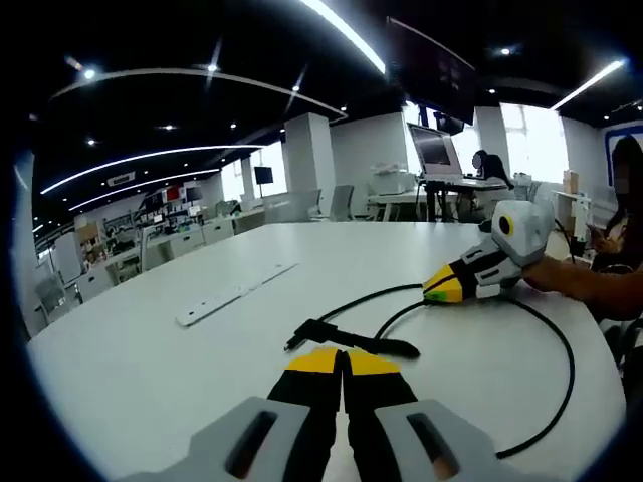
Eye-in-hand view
Question: quick q: the spot at pixel x=324, y=310 farther from cam than the spot at pixel x=360, y=159? Answer yes or no.
Answer: no

Question: quick q: the spot at pixel x=459, y=116 farther from cam than the spot at pixel x=417, y=267? Answer yes or no.
Answer: yes

Question: quick q: the spot at pixel x=232, y=365 farther from cam than the spot at pixel x=405, y=212? Answer yes or no.
Answer: no

